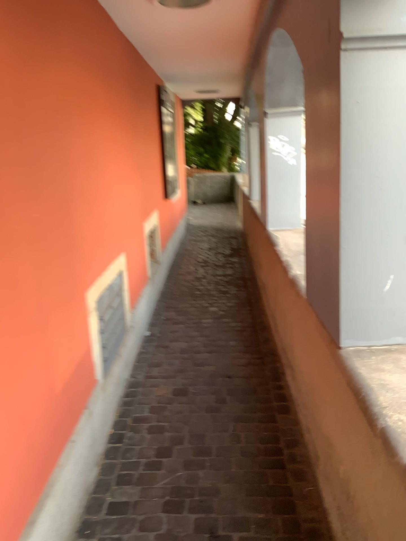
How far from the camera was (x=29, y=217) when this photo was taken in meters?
1.51

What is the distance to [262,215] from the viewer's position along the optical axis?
12.5ft

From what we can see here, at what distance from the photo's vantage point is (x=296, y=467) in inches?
80.3

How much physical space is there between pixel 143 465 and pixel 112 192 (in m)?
1.56

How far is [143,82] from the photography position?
14.1 ft

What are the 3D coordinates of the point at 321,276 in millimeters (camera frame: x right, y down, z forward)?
(431, 29, 1657)

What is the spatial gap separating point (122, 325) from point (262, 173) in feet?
5.69

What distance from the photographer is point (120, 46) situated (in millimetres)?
3221

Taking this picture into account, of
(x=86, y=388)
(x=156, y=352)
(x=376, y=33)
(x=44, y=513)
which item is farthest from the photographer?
(x=156, y=352)

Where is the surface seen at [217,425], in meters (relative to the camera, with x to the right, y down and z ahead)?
(0.07, 0.81, 2.36)

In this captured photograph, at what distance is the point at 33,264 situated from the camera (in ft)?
5.01

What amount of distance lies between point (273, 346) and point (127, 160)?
168 cm

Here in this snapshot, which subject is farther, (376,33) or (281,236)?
(281,236)

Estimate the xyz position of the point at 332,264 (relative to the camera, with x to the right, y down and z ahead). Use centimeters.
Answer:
(42, -2, 148)

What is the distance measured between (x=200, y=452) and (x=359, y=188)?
4.75ft

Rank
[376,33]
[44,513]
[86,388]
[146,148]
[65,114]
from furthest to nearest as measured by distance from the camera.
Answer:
[146,148] > [86,388] > [65,114] > [44,513] > [376,33]

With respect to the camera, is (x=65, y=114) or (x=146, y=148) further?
(x=146, y=148)

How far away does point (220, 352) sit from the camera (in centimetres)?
317

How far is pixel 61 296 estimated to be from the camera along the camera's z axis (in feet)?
5.87

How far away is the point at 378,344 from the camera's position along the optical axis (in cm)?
150

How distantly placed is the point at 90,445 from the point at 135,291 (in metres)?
1.61

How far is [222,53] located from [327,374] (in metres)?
3.39

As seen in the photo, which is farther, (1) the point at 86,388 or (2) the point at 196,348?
(2) the point at 196,348
